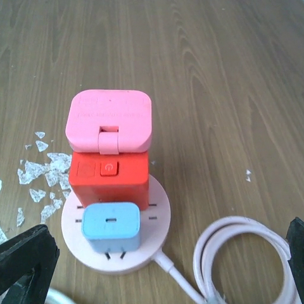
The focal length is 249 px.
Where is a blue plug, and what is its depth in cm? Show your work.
Pixel: (111, 228)
Endpoints: (81, 229), (140, 228)
Size in the image = sqrt((140 - 81)**2 + (229 - 228)**2) = 59 px
Real size ~ 4.2 cm
Distance = focal length * real size / size in the image = 249 * 4.2 / 59 = 17.7 cm
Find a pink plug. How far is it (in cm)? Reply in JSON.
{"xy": [109, 121], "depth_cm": 19.2}
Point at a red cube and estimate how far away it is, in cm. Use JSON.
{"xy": [109, 178], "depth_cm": 18.4}
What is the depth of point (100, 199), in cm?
20.2
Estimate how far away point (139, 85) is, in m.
0.358
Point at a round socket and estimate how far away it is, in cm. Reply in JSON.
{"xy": [157, 210], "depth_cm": 23.5}
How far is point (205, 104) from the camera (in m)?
0.350
